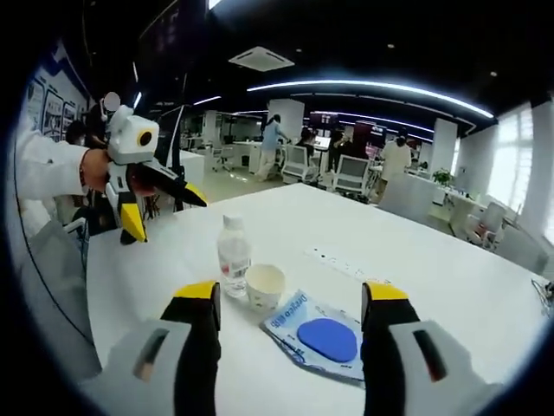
The estimated depth of the surface at (x=290, y=237) from the camera is 0.6 meters.
Of the surface at (x=392, y=179) and the surface at (x=202, y=178), the shallower in depth is the surface at (x=392, y=179).
Between the surface at (x=442, y=186) and the surface at (x=293, y=263), the lens is nearest to the surface at (x=293, y=263).
The direct distance between the surface at (x=392, y=179) and the surface at (x=415, y=102) works out to 4.2 meters.
In camera coordinates, the surface at (x=284, y=148) has a depth of 3.6 meters.
The surface at (x=284, y=148) and the surface at (x=202, y=178) are 2.0 meters apart.
Measured from the camera, the surface at (x=415, y=102) is 3.5 meters away.
